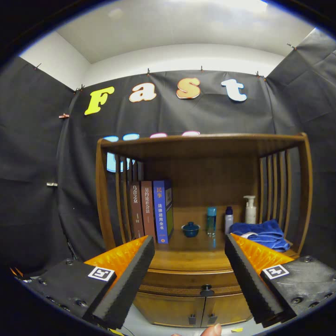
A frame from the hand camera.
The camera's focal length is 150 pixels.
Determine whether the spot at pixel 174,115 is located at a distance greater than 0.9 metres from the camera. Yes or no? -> Yes
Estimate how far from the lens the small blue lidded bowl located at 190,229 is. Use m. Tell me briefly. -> Somewhere near 0.537 metres.
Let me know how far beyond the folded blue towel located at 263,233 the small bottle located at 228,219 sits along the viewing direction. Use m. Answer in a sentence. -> The small bottle located at 228,219 is farther by 0.171 metres.
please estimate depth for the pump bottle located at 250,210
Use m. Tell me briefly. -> 0.514 metres.
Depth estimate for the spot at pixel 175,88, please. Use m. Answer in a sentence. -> That's 1.144 metres.
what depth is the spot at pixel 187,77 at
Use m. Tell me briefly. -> Close to 1.158 metres.
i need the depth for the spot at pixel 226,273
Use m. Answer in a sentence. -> It's roughly 0.271 metres from the lens.
